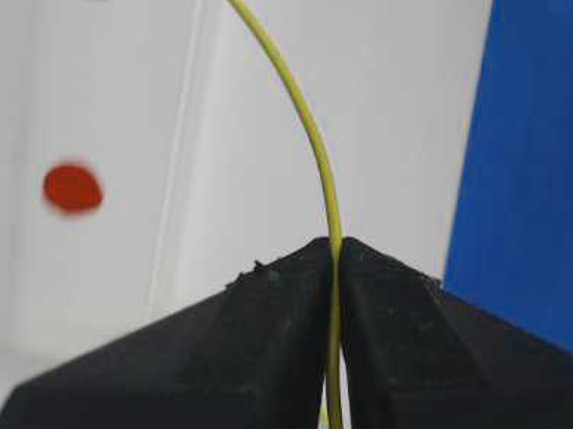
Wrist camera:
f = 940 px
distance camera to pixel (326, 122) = 11.0 inches
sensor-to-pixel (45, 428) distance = 2.8 inches
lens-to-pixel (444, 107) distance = 11.0 inches
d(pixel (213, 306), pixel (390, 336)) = 0.8 inches
